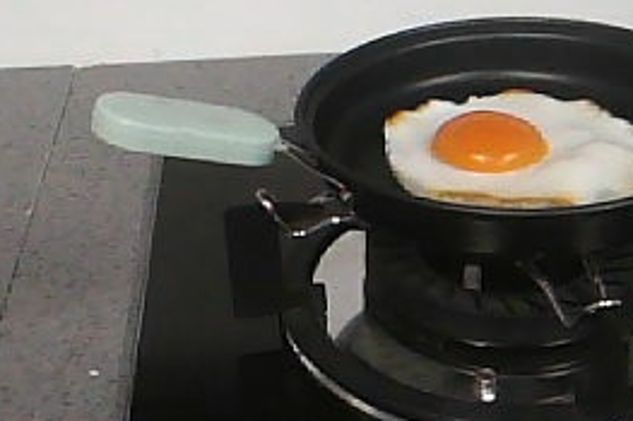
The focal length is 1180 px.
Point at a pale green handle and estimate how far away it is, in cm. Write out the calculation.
Pixel: (133, 121)
Edge pixels: (92, 116), (278, 141)
Size in pixels = √((278 - 92)² + (141 - 116)²) = 188 px
Real size ≈ 6.4 cm
Depth = focal length × real size / size in pixels = 1180 × 6.4 / 188 = 40.2 cm
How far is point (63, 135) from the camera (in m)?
0.638
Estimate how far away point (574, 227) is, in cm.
38.4
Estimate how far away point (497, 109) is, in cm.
47.5
